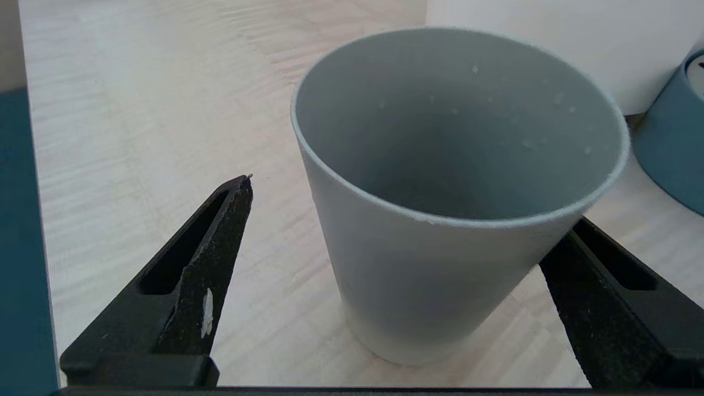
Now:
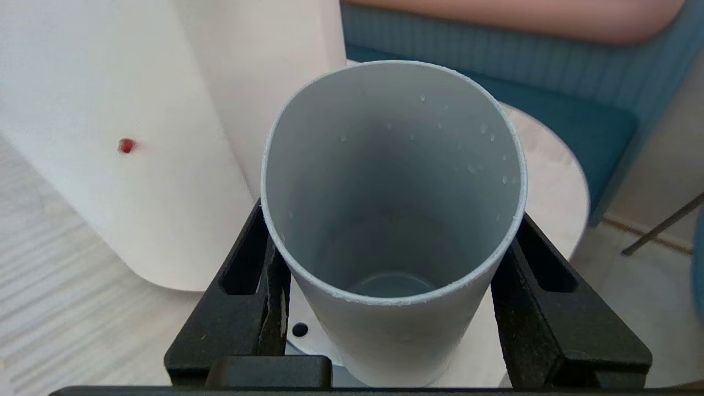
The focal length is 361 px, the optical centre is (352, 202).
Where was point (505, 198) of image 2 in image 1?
on the gripper
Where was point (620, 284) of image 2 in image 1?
out of view
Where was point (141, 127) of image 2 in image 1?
out of view
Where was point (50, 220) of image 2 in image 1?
[319, 40]
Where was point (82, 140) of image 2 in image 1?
out of view
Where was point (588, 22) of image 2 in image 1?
out of view
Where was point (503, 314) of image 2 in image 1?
on the gripper
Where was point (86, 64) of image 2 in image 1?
out of view
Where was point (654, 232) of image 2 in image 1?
out of view
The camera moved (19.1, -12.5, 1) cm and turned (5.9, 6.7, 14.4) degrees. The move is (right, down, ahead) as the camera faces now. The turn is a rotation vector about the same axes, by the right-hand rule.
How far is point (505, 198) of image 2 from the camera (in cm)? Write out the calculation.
Match in image 1: it moves with the camera, so can't triangulate
Depth ≈ 9.4 cm
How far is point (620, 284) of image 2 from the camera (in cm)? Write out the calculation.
Match in image 1: out of view, so can't triangulate
Depth ≈ 103.9 cm
